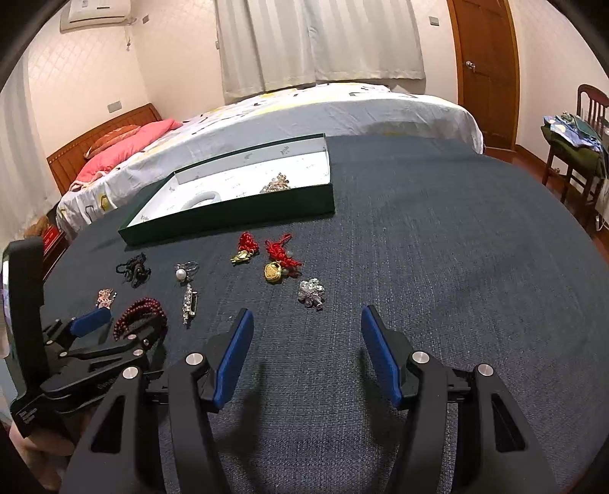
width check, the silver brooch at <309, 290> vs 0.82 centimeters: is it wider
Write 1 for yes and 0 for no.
1
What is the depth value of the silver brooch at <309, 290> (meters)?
About 0.169 meters.
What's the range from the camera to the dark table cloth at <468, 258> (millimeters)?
170 millimeters, roughly.
